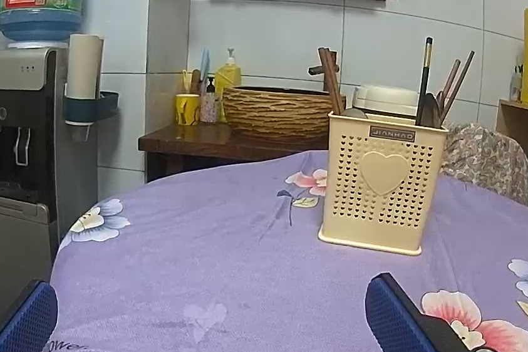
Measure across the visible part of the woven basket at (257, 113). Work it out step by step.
Real size ≈ 14.0 cm
Edge pixels: (275, 138), (278, 88)
Size in pixels = √((278 − 275)² + (138 − 88)²) = 50 px
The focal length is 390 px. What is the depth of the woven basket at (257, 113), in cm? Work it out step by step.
Depth = focal length × real size ÷ size in pixels = 390 × 14.0 ÷ 50 = 109.2 cm
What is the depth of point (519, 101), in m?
1.11
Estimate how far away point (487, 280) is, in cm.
34.1
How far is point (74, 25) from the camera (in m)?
1.01
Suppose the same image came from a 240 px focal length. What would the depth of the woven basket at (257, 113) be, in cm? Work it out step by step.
Depth = focal length × real size ÷ size in pixels = 240 × 14.0 ÷ 50 = 67.2 cm
